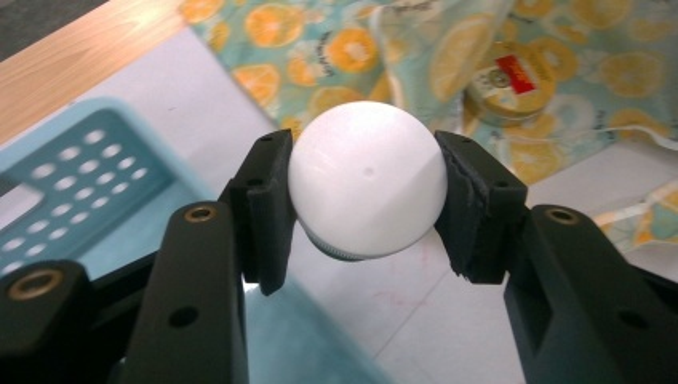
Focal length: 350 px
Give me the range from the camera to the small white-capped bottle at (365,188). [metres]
0.078 m
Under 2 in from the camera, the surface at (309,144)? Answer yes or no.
No
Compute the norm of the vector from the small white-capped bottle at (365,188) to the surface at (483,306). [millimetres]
198 mm
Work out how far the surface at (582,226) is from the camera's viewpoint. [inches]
2.4 in
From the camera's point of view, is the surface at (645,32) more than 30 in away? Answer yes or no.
No
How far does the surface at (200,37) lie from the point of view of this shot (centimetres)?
30.3 cm
